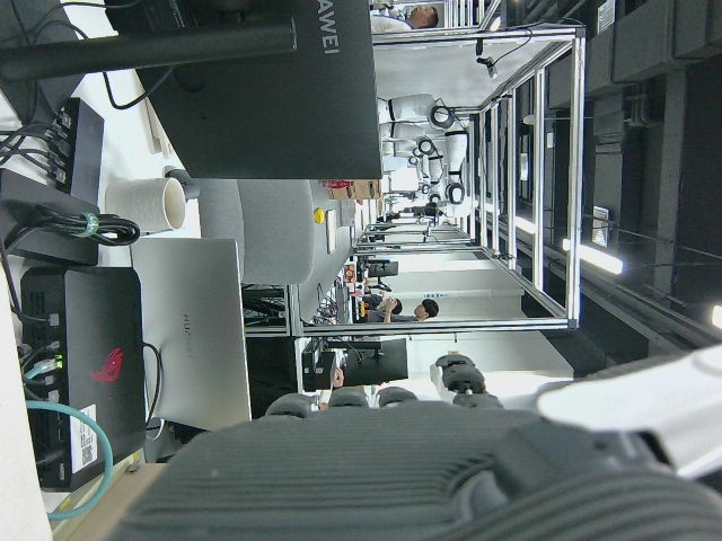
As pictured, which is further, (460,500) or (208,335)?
(208,335)

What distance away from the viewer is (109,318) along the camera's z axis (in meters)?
0.708

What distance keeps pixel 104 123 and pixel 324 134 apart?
1.089ft

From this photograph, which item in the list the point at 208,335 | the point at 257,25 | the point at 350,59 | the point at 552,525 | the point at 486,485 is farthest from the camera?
the point at 208,335

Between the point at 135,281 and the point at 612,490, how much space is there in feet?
2.589

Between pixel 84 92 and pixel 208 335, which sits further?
pixel 208 335

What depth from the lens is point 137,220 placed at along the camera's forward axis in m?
0.763

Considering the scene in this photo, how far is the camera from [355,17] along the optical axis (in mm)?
595

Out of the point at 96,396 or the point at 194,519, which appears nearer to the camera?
the point at 194,519

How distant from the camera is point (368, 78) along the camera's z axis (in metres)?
0.649

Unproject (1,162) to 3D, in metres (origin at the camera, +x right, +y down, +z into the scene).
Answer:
(-0.421, -0.130, 0.608)

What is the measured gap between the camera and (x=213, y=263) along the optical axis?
0.820 m

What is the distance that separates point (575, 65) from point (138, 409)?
1.688 metres

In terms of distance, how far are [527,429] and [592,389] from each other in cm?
5.0

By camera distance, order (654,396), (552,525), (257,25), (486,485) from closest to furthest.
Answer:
1. (552,525)
2. (486,485)
3. (654,396)
4. (257,25)

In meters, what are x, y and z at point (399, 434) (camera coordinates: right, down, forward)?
(0.007, 0.031, 0.100)

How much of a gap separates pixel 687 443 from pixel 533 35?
183.6 centimetres

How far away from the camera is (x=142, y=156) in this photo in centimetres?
87.8

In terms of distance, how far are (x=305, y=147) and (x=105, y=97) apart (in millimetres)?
309

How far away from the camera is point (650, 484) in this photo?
0.068m

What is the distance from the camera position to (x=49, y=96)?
656 millimetres

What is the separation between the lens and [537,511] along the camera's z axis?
0.213 feet

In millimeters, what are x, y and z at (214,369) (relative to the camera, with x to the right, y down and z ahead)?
(-246, 158, 873)
